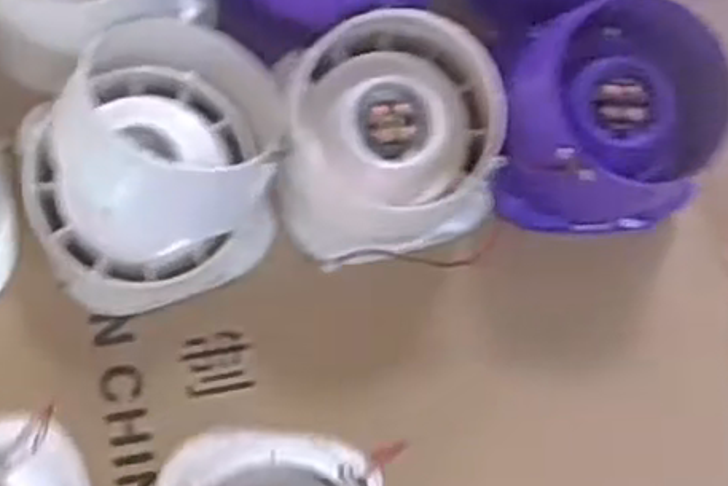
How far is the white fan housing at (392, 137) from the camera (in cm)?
64.9
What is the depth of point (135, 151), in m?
0.584
